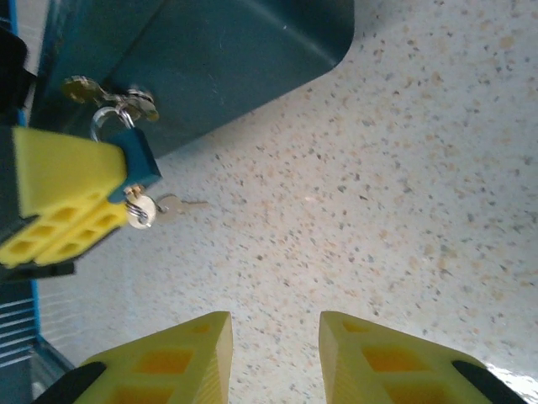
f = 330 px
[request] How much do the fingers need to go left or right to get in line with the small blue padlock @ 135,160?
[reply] Left by 6 centimeters
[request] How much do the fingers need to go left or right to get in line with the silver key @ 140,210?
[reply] Left by 6 centimeters
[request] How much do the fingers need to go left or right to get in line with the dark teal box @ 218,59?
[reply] Left by 2 centimeters
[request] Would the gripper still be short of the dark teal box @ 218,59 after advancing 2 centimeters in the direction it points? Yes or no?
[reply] Yes
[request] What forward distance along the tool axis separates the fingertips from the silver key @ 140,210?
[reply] 5 centimeters
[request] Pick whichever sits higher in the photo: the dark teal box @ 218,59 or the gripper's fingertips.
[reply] The dark teal box @ 218,59
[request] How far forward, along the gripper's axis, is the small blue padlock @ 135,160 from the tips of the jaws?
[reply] 6 centimeters
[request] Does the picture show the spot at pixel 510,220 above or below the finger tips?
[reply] Above
